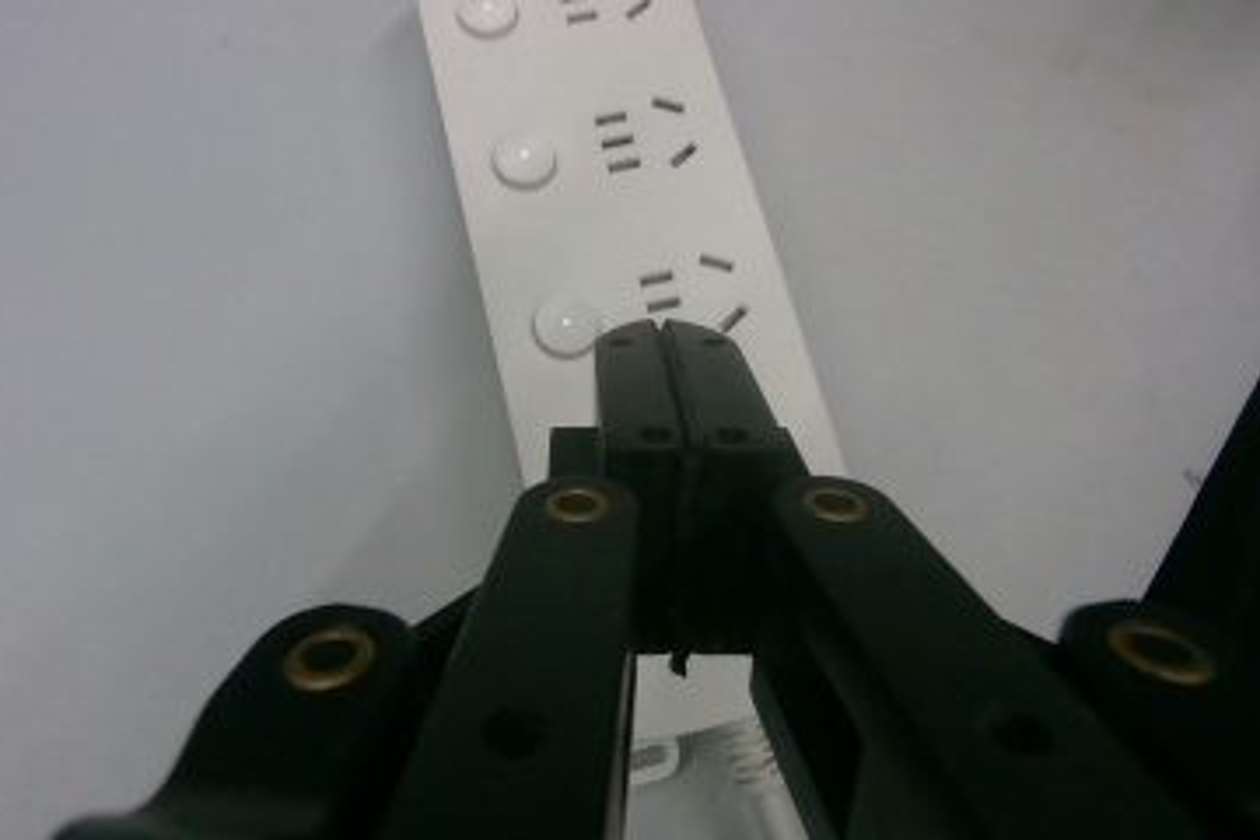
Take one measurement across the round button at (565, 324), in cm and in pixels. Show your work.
Actual size ≈ 1.4 cm
Edges: (547, 352), (582, 300)
Size in pixels = √((582 − 547)² + (352 − 300)²) = 63 px
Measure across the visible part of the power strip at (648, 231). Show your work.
Actual size ≈ 6.7 cm
Edges: (479, 272), (758, 205)
Size in pixels = √((758 − 479)² + (272 − 205)²) = 287 px
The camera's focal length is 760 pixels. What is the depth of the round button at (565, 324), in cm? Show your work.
Distance = focal length × actual size / size in pixels = 760 × 1.4 / 63 = 16.9 cm
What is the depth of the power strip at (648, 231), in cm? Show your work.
Distance = focal length × actual size / size in pixels = 760 × 6.7 / 287 = 17.7 cm
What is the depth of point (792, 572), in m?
0.07
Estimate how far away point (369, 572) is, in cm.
18.5
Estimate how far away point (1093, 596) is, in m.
0.19
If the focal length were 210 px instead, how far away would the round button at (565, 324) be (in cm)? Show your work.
Distance = focal length × actual size / size in pixels = 210 × 1.4 / 63 = 4.7 cm
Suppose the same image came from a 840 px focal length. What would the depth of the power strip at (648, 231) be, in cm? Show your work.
Distance = focal length × actual size / size in pixels = 840 × 6.7 / 287 = 19.6 cm
